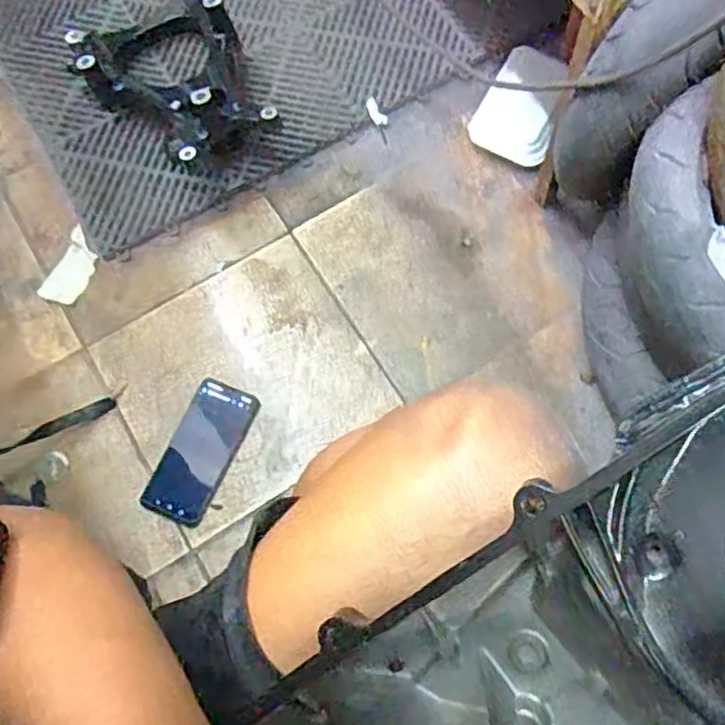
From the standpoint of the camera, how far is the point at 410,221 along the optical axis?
0.920m

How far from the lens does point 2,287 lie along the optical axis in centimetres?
92.7

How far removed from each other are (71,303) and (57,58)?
1.276 feet

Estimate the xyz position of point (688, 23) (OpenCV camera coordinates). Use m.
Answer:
(0.251, -0.261, 0.510)

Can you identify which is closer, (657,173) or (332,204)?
(657,173)

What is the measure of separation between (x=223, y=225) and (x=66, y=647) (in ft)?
2.370

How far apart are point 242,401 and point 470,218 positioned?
0.375m

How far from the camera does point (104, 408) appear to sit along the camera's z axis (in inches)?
33.81

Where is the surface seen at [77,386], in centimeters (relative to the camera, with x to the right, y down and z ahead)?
(-34.5, 2.9, 87.1)

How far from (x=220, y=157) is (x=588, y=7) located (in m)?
0.509

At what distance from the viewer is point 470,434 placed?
324mm

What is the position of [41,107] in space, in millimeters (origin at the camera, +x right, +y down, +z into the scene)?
(-445, -356, 1004)

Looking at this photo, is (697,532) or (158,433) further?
(158,433)

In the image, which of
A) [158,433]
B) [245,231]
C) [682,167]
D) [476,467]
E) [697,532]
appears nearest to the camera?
[697,532]

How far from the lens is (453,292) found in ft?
2.851

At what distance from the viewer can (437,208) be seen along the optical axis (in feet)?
3.001

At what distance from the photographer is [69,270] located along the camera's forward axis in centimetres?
91.7

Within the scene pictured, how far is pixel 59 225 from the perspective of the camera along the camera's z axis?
0.949 meters

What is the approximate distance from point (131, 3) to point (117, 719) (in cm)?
105.6

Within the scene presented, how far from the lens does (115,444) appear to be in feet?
2.735

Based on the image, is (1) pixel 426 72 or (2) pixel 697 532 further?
(1) pixel 426 72

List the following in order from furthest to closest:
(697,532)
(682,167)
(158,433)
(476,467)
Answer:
(158,433) > (682,167) > (476,467) > (697,532)

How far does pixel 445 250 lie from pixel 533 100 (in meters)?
0.238
